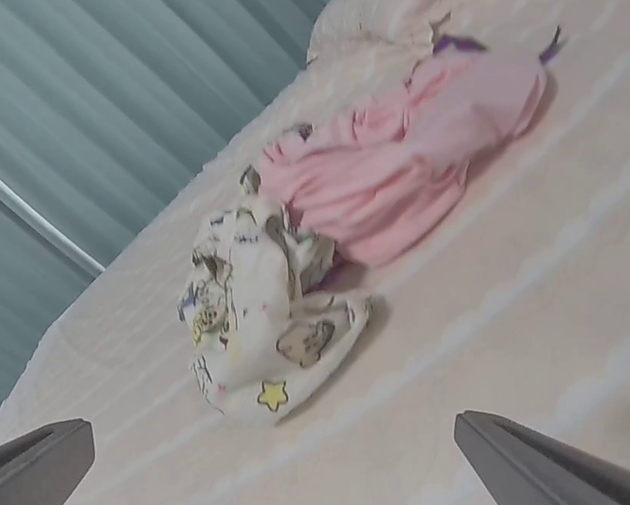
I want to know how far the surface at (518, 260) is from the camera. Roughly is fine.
Roughly 23 centimeters.

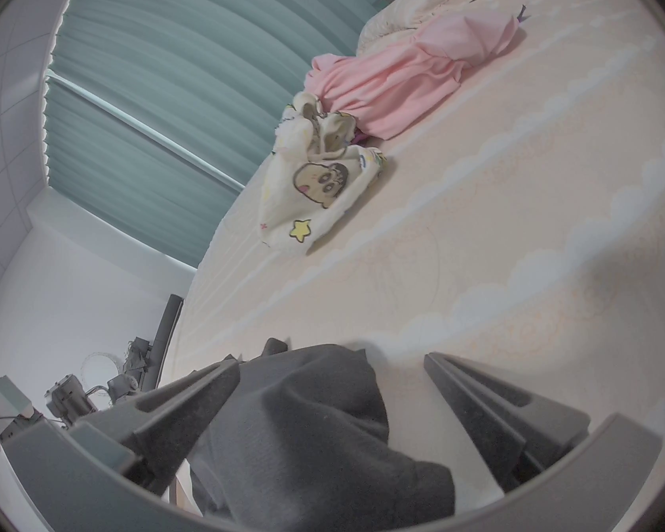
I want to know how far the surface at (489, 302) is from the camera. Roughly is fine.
Roughly 7 centimeters.

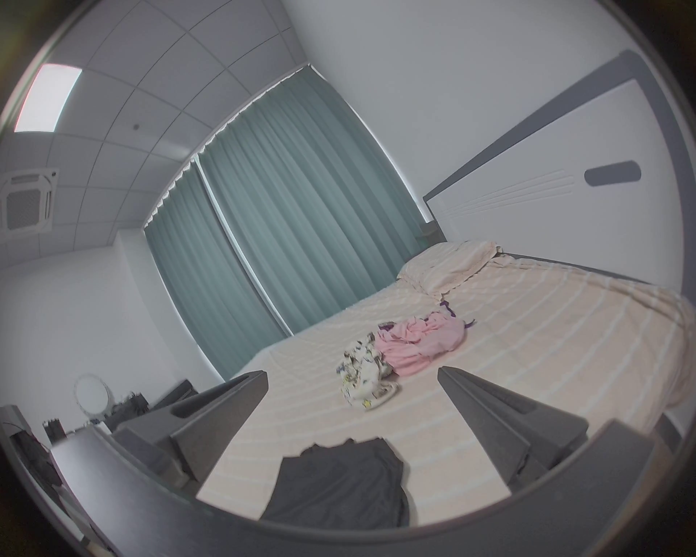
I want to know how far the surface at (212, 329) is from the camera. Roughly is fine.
Roughly 214 centimeters.

